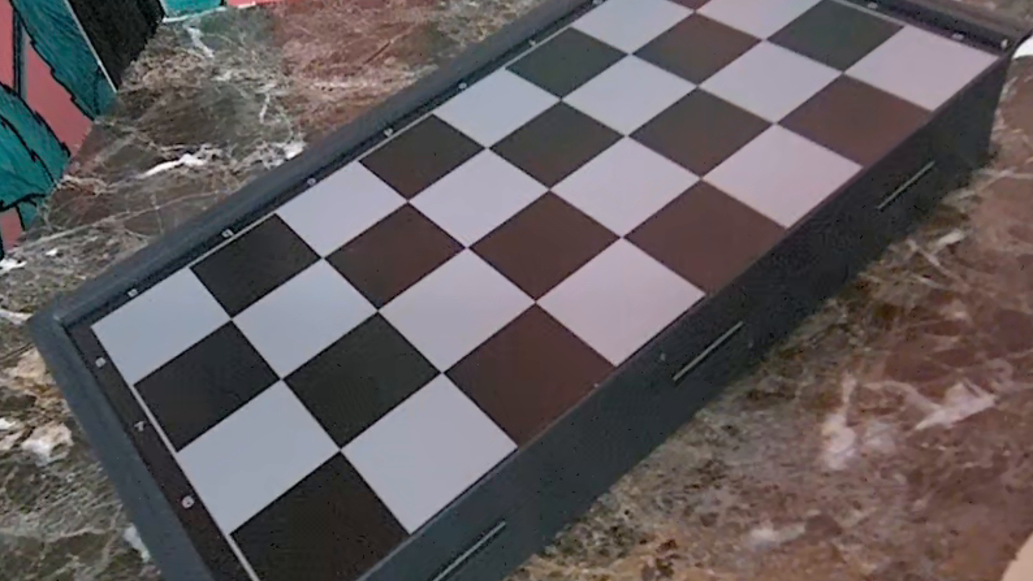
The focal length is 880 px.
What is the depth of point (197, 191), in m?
0.325
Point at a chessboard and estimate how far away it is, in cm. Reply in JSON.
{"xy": [336, 364], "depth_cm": 20.2}
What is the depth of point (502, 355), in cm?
19.6
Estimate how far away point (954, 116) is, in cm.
22.9
